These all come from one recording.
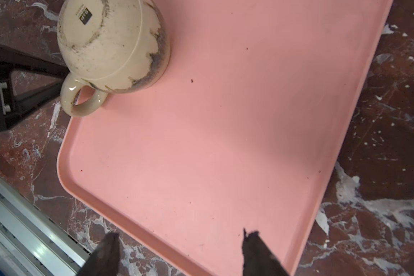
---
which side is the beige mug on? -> left
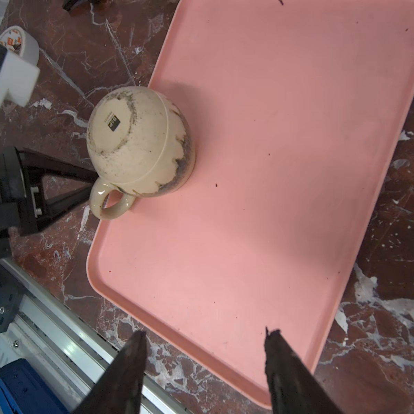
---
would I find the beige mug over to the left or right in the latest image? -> left
